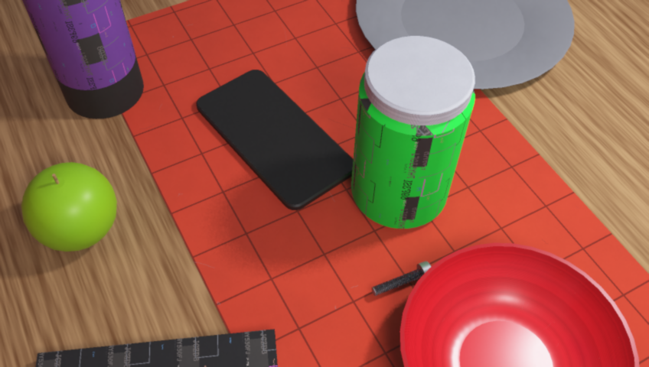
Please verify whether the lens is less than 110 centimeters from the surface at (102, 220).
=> yep
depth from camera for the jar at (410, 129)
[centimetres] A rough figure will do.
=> around 48 centimeters
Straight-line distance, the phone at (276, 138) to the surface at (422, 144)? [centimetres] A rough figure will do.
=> around 18 centimeters
